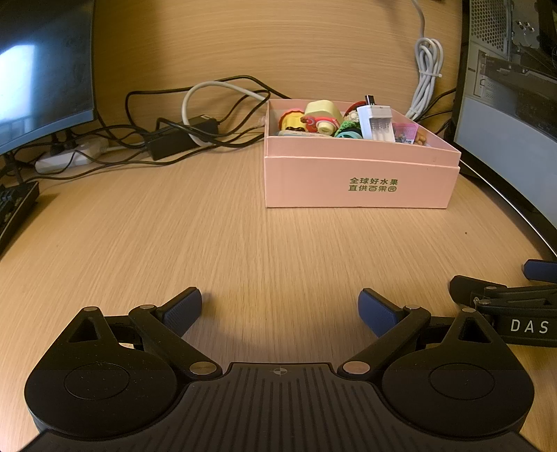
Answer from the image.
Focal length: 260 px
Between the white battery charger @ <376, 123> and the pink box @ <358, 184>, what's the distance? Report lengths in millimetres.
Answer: Roughly 84 mm.
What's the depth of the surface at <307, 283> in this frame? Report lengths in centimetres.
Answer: Approximately 17.2 cm.
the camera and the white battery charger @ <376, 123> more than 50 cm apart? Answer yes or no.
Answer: no
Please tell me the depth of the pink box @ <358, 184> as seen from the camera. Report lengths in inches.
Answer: I'd say 8.6 in.
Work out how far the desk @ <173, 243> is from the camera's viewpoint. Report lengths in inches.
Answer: Looks like 8.0 in.
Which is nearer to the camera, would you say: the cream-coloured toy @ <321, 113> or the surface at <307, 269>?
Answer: The surface at <307, 269> is nearer the lens.
